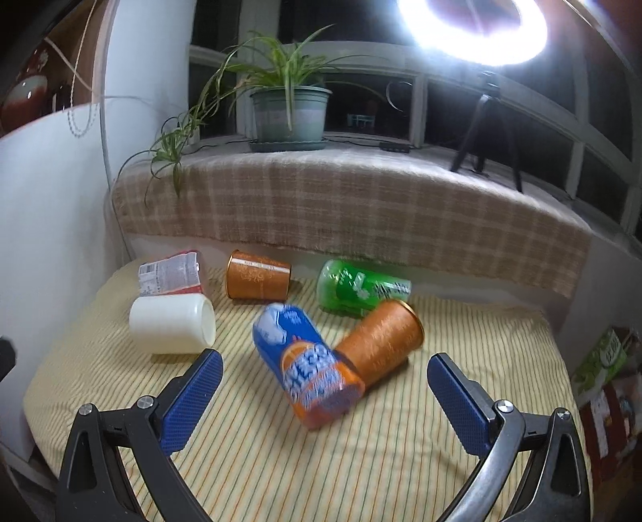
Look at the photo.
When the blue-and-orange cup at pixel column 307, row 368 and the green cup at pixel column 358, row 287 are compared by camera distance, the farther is the green cup.
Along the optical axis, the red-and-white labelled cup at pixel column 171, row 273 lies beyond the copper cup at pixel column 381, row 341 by 2.4 in.
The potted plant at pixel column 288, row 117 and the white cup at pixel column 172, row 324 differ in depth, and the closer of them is the white cup.
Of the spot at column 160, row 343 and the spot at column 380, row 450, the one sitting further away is the spot at column 160, row 343.
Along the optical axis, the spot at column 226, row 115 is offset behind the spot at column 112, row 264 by 16.5 in.
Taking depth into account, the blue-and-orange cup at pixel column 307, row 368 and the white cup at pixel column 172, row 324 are 6.1 in apart.
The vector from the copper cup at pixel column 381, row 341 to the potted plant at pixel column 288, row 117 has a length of 11.9 in.
